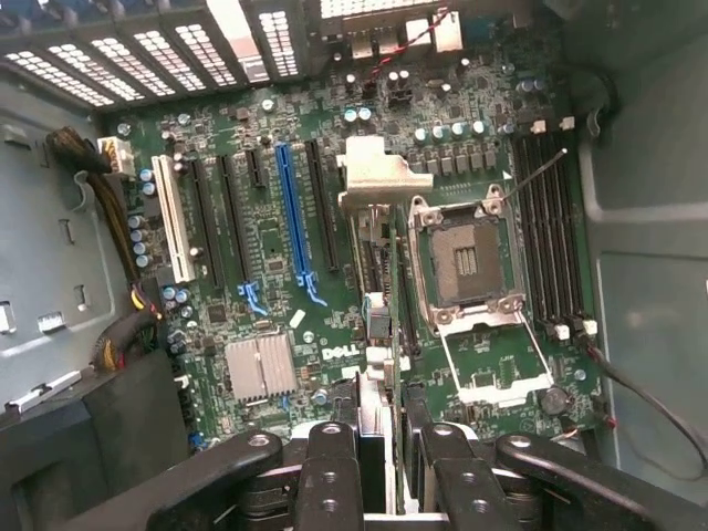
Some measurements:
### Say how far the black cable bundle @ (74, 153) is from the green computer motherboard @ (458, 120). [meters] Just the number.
0.240

